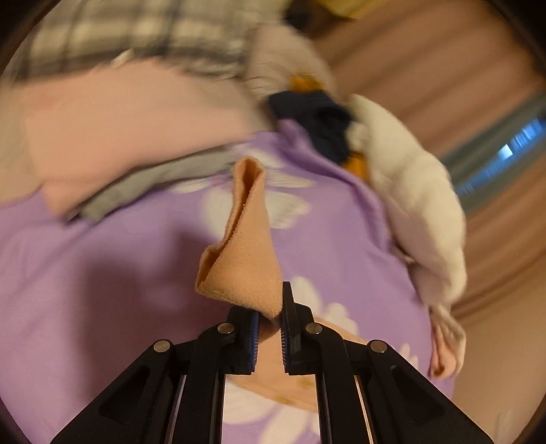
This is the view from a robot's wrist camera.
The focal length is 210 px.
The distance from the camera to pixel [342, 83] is 96.6 cm.
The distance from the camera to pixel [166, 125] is 15.4 cm.
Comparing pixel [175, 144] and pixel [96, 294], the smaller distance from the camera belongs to pixel [96, 294].
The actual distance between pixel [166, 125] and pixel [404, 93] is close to 128.4 cm.
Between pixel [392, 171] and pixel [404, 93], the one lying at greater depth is pixel [404, 93].
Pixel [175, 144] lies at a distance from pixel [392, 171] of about 43.0 cm.
